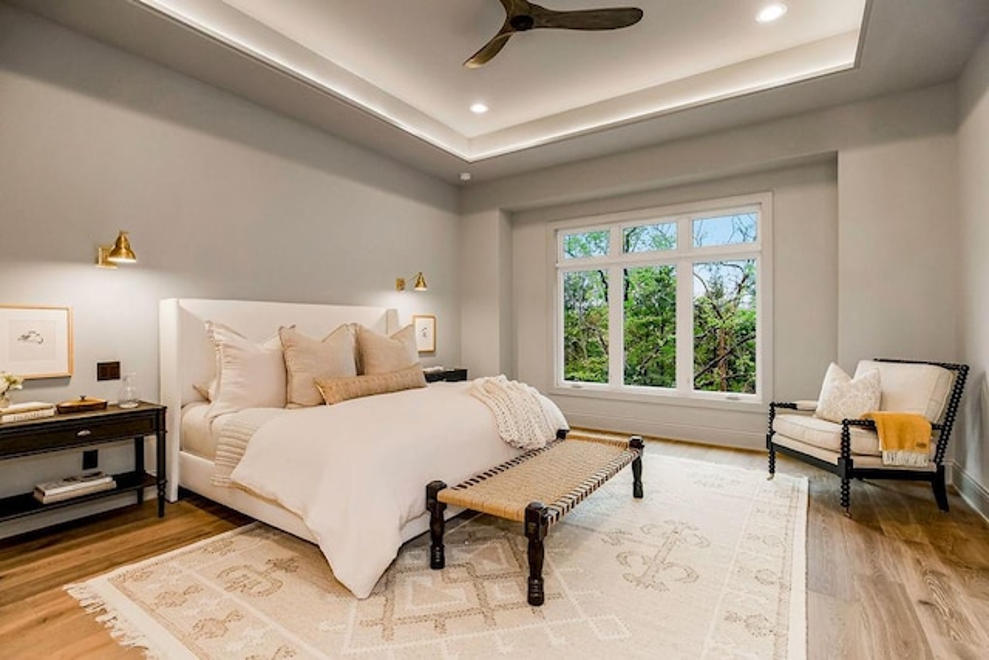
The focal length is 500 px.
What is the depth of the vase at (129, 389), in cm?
317.2
